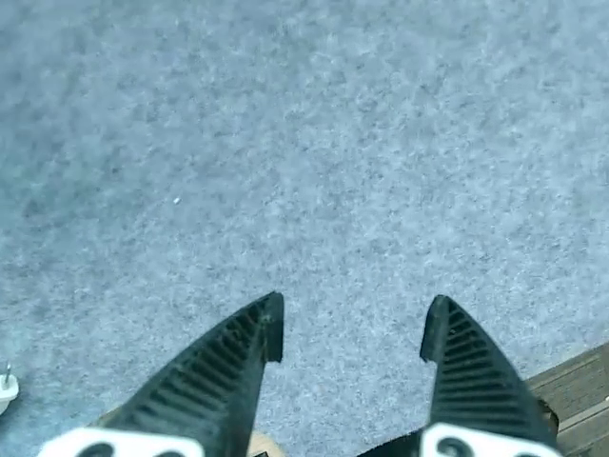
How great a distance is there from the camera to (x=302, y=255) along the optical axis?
8.97 inches

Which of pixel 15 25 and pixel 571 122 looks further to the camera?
pixel 571 122

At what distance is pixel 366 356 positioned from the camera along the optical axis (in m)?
0.244

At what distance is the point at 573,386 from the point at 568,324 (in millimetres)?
1324

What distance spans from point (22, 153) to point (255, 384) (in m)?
0.172

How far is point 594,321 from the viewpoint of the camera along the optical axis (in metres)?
0.257

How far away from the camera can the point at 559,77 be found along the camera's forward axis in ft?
0.747

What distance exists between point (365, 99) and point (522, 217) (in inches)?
4.33

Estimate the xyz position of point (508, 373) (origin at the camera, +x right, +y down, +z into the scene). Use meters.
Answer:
(0.042, 0.032, 0.095)

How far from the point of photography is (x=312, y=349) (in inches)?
9.40

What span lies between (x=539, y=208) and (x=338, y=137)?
0.394 ft

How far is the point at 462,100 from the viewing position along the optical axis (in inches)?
8.80

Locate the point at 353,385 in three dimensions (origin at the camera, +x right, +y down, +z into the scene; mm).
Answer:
(21, 89, 246)

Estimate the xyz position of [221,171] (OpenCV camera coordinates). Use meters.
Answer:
(-0.048, -0.028, 0.214)

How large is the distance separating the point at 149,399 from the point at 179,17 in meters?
0.178

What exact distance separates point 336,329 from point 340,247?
0.047m

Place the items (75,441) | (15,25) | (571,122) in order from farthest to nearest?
1. (571,122)
2. (15,25)
3. (75,441)

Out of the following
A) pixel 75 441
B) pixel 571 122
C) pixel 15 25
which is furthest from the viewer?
pixel 571 122

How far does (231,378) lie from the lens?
0.095 m

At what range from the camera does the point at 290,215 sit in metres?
0.223

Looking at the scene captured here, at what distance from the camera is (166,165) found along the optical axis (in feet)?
0.690

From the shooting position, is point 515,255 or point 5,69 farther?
point 515,255

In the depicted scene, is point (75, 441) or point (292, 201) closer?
point (75, 441)
